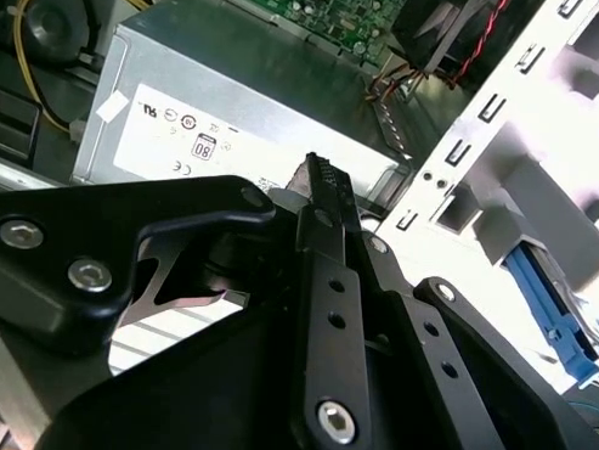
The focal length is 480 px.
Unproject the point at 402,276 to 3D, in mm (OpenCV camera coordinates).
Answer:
(24, 12, 114)

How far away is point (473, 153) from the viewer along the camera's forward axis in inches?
7.87

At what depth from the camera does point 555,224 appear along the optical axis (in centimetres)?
32.1

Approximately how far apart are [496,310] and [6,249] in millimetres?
475

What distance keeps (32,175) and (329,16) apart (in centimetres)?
20.9

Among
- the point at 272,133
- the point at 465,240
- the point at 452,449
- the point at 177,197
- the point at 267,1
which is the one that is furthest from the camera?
the point at 465,240

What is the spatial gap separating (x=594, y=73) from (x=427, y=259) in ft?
0.64

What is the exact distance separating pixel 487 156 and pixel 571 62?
8.5cm

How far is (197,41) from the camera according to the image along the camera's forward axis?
216mm

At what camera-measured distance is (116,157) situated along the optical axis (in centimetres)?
21.9

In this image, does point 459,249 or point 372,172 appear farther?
point 459,249

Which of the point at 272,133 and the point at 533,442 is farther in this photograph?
the point at 272,133

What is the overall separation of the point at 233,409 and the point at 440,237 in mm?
384

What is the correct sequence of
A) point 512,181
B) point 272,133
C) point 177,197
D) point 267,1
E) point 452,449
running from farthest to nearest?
point 512,181
point 267,1
point 272,133
point 177,197
point 452,449

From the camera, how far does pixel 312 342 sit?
0.07 metres

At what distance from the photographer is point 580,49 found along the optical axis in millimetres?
319

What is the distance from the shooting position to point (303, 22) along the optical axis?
31.8 cm

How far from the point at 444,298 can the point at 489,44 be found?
123mm

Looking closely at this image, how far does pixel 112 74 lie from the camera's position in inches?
7.80

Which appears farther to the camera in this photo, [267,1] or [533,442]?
[267,1]

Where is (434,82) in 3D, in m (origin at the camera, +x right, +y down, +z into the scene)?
(0.076, -0.081, 0.272)

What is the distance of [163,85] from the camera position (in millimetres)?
201

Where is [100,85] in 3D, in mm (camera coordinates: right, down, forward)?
(-85, -59, 201)
